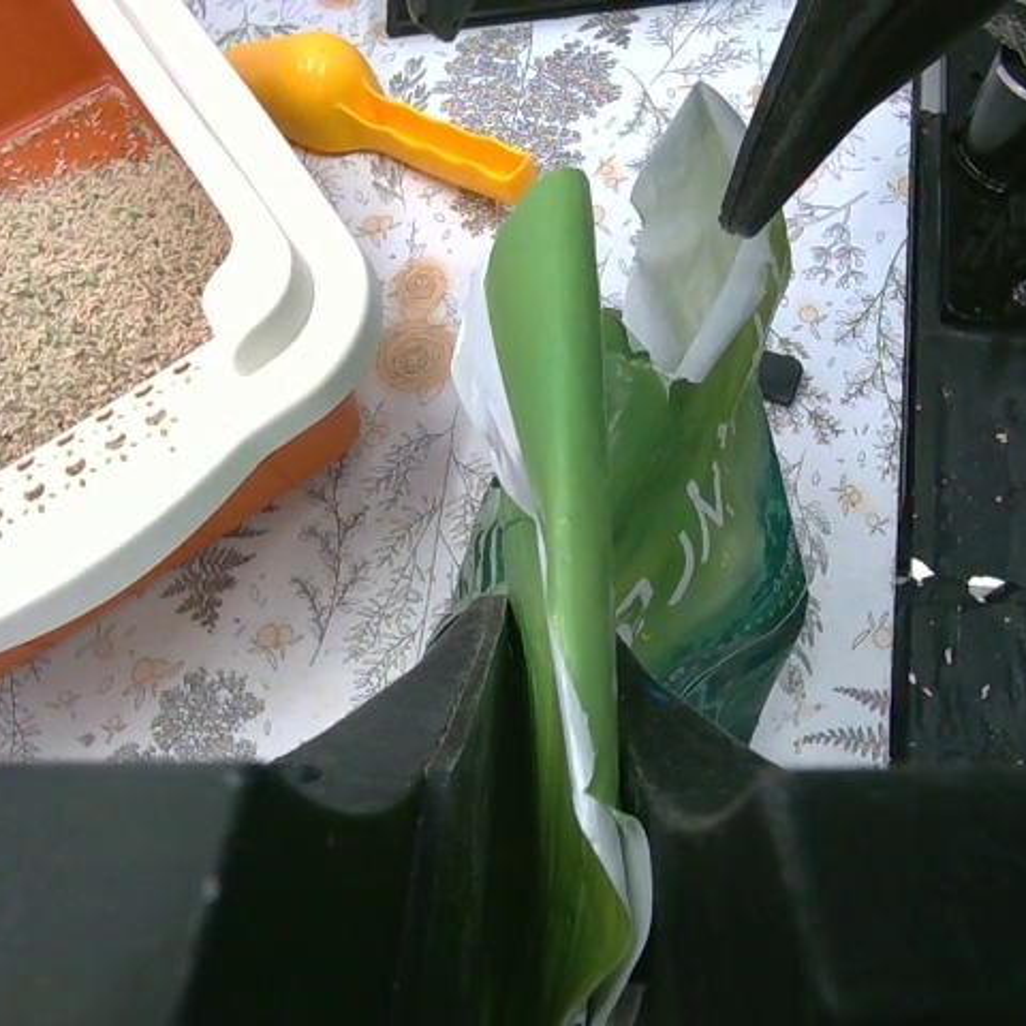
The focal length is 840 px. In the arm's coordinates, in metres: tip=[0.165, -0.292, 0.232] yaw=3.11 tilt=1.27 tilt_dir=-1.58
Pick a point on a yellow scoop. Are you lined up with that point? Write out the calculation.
Yellow scoop: at (315, 84)
Going straight down, the gripper lands at: (539, 622)
Offset right in the image: about -0.142 m
Offset up in the image: about 0.348 m
Image right, in the arm's axes = (cos(yaw), sin(yaw)) = (cos(3.11), sin(3.11)) = (-1.000, 0.032)
Image up, in the arm's axes = (-sin(yaw), cos(yaw)) = (-0.032, -1.000)
Move = offset right * image right + offset up * image up = -0.142 * (-1.000, 0.032) + 0.348 * (-0.032, -1.000) = (0.131, -0.353) m
Goal = tip + move = (0.165, -0.292) + (0.131, -0.353) = (0.296, -0.645) m
Distance to move = sqrt(0.131^2 + (-0.353)^2) = 0.377 m
Lined up (within 0.02 m)? 0.377 >= 0.02, so no
